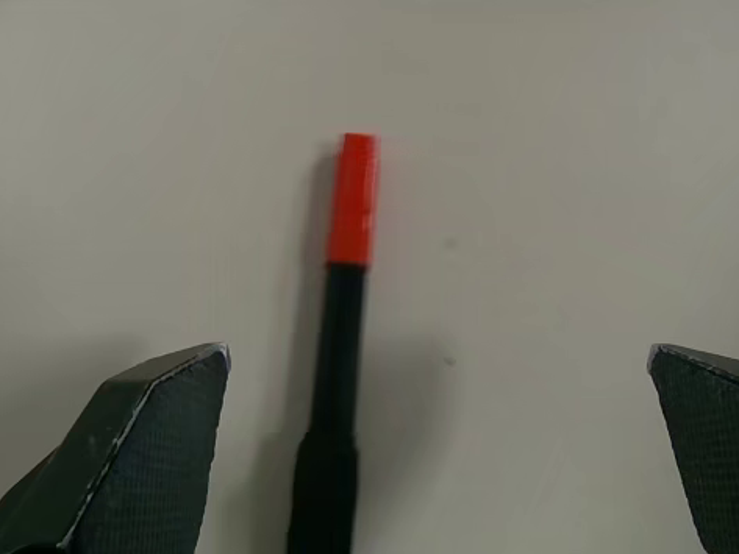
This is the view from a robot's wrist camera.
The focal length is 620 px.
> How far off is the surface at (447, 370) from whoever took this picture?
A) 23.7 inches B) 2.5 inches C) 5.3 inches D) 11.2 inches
C
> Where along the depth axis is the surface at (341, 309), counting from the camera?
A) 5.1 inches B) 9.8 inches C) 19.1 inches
A
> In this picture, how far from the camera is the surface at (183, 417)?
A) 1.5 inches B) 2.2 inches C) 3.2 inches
C
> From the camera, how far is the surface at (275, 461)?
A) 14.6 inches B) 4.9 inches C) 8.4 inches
B
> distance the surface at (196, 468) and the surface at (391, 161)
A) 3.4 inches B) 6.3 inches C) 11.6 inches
A
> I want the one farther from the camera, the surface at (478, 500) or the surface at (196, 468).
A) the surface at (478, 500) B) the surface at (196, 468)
A
